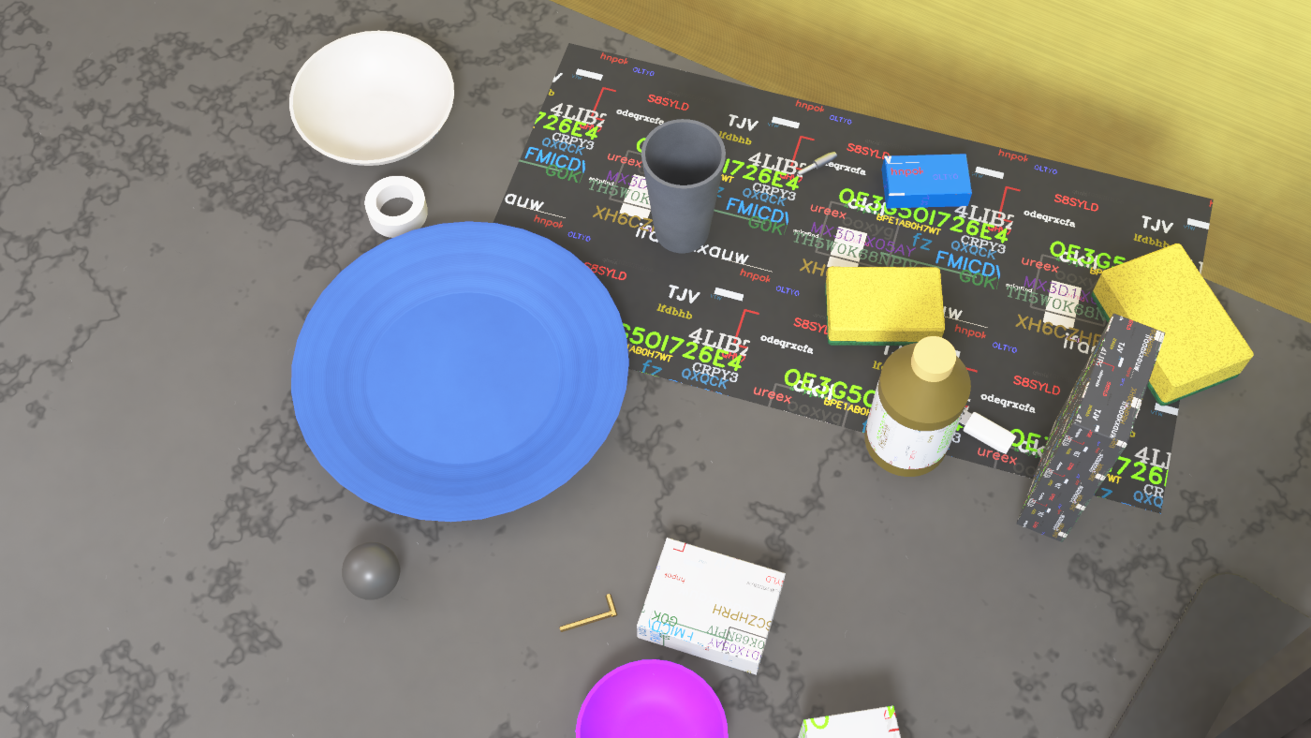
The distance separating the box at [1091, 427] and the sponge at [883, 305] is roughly twenty-six centimetres.
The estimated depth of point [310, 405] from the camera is one hundred nineteen centimetres.
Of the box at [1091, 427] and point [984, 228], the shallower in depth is the box at [1091, 427].
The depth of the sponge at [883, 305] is one hundred twenty-two centimetres.
